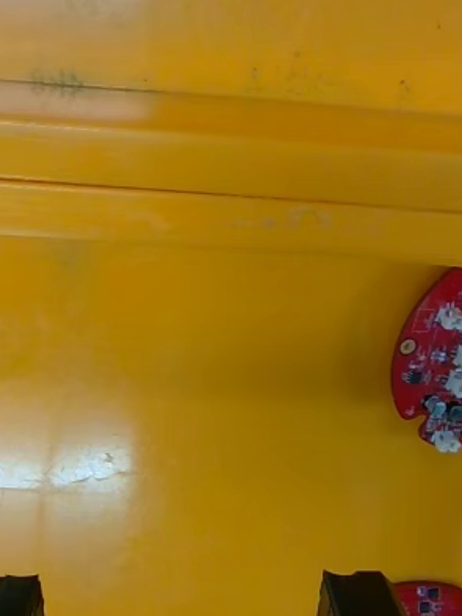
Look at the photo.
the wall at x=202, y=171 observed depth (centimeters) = 15.9
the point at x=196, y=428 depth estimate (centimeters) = 26.6
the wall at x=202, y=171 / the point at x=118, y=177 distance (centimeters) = 2.2
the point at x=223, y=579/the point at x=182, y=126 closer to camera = point at x=182, y=126
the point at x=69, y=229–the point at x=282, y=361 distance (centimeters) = 12.1
